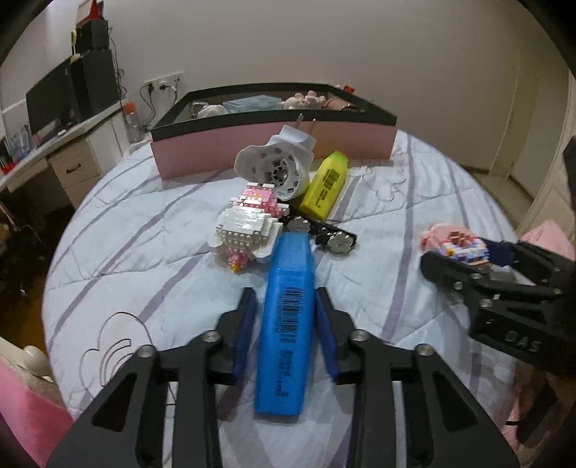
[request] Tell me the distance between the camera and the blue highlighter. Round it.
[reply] 10 cm
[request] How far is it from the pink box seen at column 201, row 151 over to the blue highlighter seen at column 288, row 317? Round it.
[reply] 18 cm
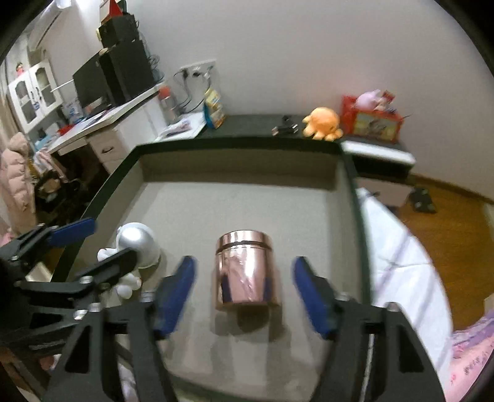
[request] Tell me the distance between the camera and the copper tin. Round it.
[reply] 12 cm
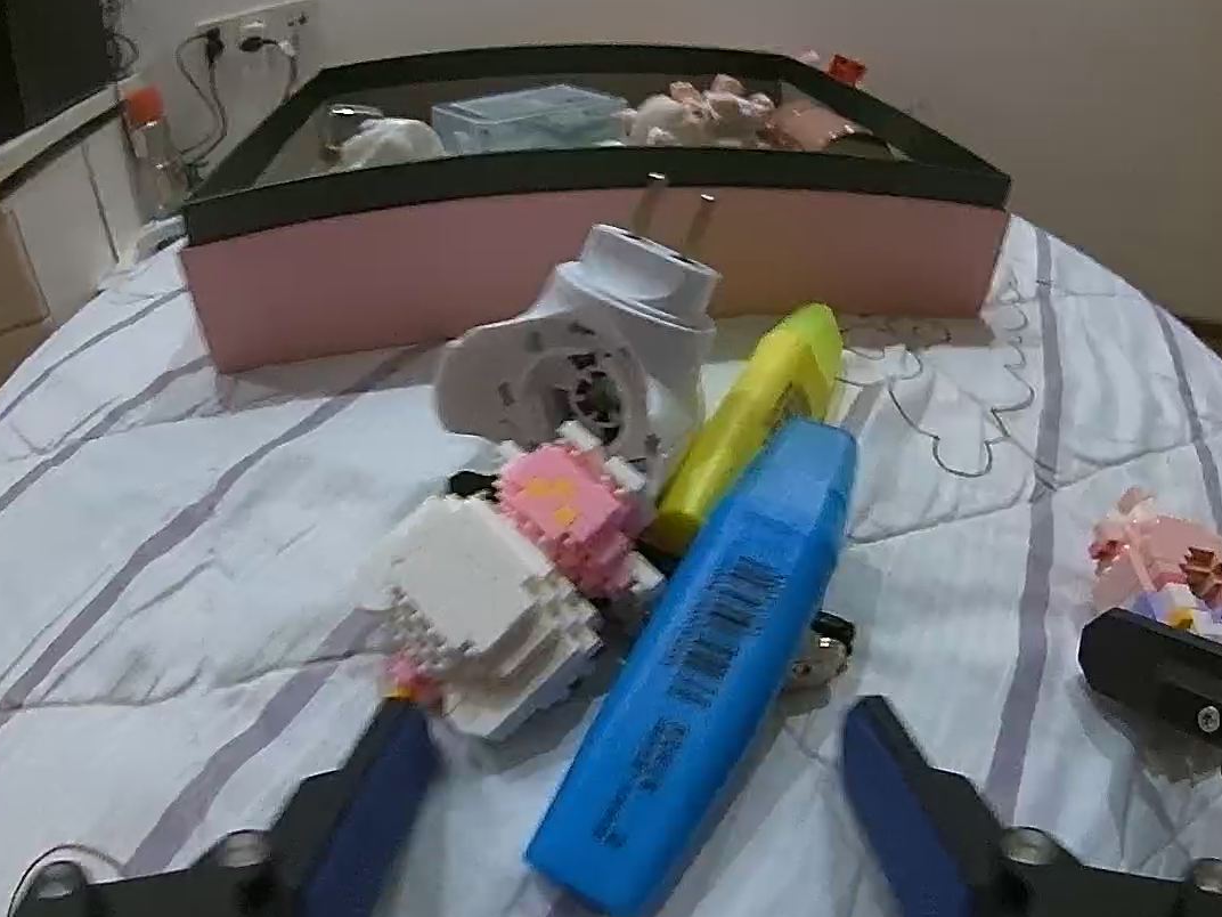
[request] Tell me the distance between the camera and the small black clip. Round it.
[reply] 13 cm
